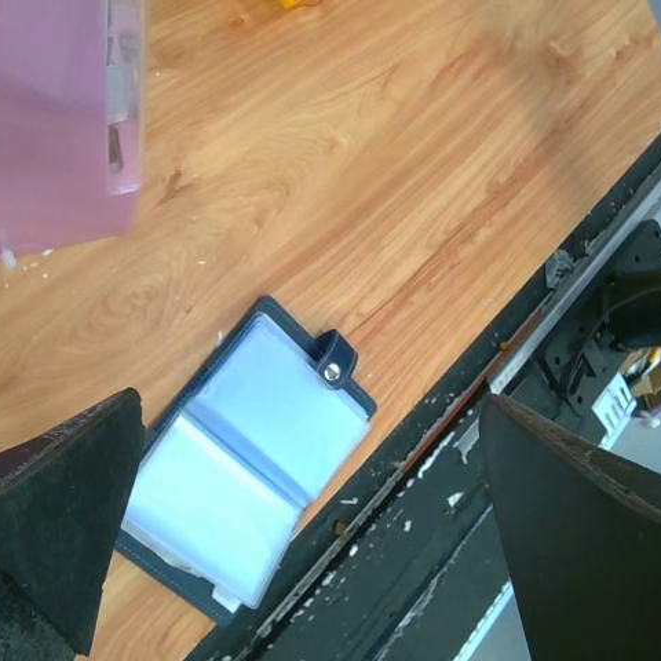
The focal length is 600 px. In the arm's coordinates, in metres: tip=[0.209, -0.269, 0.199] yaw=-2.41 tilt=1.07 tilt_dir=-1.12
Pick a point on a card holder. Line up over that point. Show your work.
Card holder: at (263, 426)
Spot straight below the gripper: (147, 402)
Error right in the image ≈ 0.062 m
Error up in the image ≈ -0.012 m
Image right, in the arm's axes = (cos(yaw), sin(yaw)) = (cos(-2.41), sin(-2.41)) = (-0.744, -0.668)
Image up, in the arm's axes = (-sin(yaw), cos(yaw)) = (0.668, -0.744)
Move = error right × image right + error up × image up = 0.062 × (-0.744, -0.668) + (-0.012) × (0.668, -0.744) = (-0.054, -0.032) m
Goal = tip + move = (0.209, -0.269) + (-0.054, -0.032) = (0.155, -0.301) m
Distance to move = √((-0.054)² + (-0.032)²) = 0.063 m
Lined up already (within 0.02 m)? 0.063 ≥ 0.02, so no
